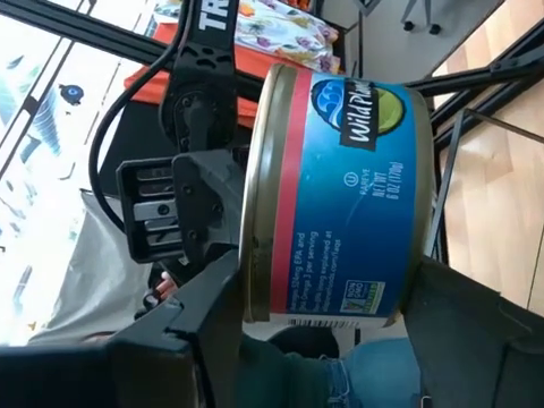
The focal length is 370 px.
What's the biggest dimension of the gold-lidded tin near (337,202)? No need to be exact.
Best guess, 7 cm.
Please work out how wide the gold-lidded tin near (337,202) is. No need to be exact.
Around 4 cm, I'd say.
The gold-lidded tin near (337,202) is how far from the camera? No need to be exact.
Depth: 9 cm.
